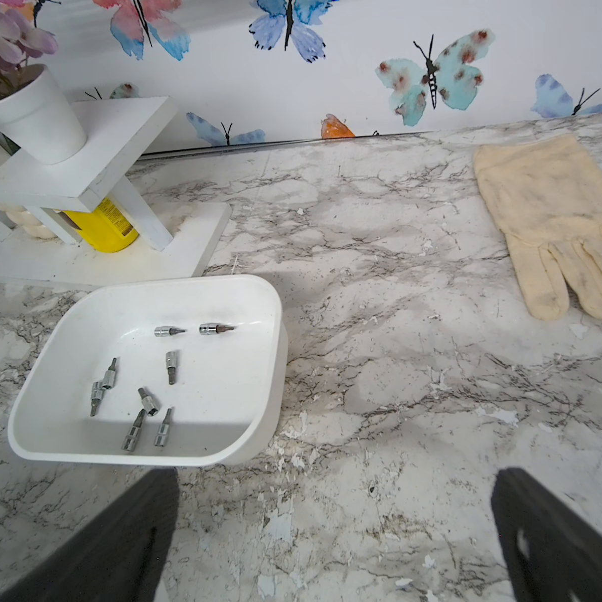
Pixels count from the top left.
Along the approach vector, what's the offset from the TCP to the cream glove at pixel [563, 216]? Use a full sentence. Along the gripper's pointing direction, the cream glove at pixel [563, 216] lies ahead of the fingertips by 0.297 m.
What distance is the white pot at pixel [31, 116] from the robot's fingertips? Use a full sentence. From the fingertips, the distance to the white pot at pixel [31, 116] comes to 0.371 m.
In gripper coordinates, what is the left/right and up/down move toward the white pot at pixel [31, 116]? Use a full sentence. To line the gripper up with the white pot at pixel [31, 116] in its own frame, it should move 0.253 m left and 0.089 m up.
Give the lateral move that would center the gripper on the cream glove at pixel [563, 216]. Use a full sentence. Laterally, the cream glove at pixel [563, 216] lies away from the gripper tips by 0.249 m right.
